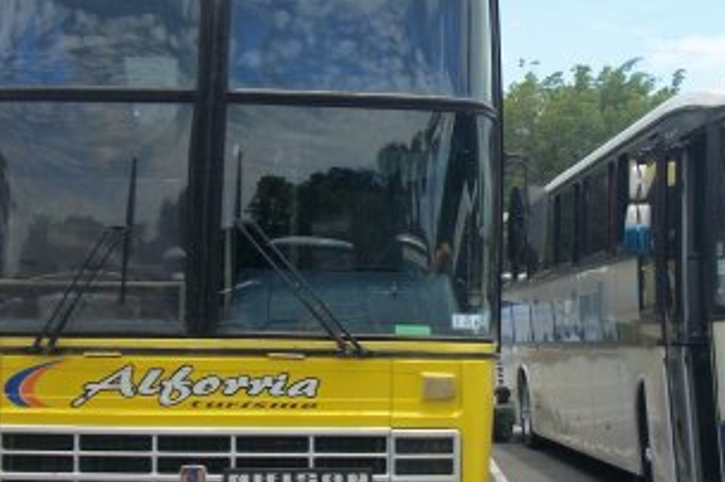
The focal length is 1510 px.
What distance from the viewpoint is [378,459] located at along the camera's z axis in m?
7.01

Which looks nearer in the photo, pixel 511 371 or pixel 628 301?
pixel 628 301

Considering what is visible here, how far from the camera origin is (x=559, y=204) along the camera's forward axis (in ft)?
56.6

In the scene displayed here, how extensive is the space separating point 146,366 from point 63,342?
415 mm

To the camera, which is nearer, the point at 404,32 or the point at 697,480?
the point at 404,32

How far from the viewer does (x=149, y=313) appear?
724cm

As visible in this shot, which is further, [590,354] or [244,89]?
[590,354]

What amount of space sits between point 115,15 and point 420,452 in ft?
8.58

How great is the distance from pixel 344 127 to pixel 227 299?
1010mm

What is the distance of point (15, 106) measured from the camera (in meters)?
7.51

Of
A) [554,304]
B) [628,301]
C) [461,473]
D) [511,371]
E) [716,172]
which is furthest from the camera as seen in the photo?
[511,371]

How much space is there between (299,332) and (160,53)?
1.54 m

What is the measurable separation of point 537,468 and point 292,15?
11284 mm

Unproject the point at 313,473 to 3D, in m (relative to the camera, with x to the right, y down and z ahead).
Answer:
(-0.23, 1.08, 7.02)

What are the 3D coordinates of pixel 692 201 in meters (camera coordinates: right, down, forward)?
(2.45, -0.30, 11.05)

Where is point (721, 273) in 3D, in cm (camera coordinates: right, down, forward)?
(257, 23, 1063)

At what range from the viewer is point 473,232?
7.43 metres

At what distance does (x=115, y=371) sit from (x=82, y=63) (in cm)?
153

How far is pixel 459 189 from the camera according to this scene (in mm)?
7436

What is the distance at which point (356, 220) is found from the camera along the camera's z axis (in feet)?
24.0

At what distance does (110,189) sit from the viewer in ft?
24.2

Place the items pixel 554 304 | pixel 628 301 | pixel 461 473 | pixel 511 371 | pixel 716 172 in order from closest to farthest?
pixel 461 473
pixel 716 172
pixel 628 301
pixel 554 304
pixel 511 371

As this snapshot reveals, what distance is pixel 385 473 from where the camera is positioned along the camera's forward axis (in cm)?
701
